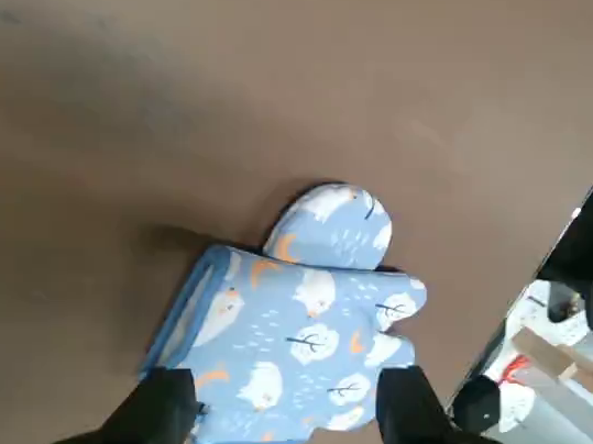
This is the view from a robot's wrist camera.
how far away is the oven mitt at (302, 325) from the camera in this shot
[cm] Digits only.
32.9
